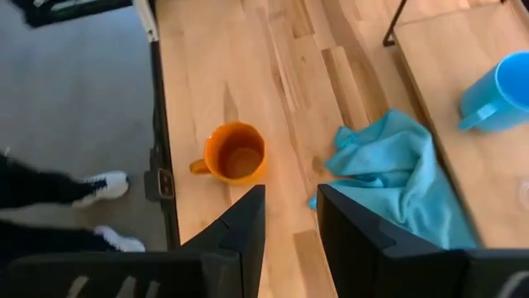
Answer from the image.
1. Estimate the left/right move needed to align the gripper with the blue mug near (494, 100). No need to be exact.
Right: 289 millimeters.
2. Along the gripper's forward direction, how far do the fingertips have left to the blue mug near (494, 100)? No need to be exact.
259 millimeters.
